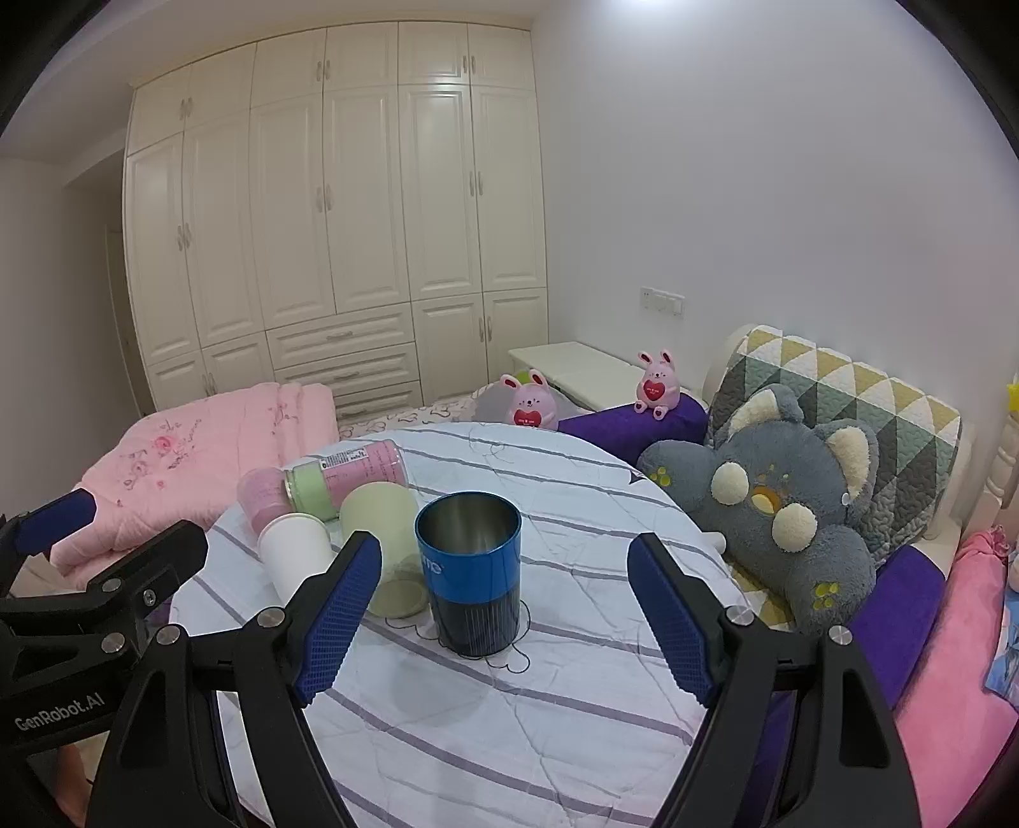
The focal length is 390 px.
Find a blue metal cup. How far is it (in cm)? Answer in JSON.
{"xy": [472, 570], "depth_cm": 21.7}
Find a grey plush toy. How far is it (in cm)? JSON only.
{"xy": [784, 503], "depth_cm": 60.4}
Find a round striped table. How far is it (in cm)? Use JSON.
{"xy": [574, 701], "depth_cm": 21.6}
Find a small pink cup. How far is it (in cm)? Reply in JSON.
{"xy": [263, 495], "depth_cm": 36.2}
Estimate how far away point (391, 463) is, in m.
0.416
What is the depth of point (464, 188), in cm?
177.2
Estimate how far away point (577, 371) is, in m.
1.587
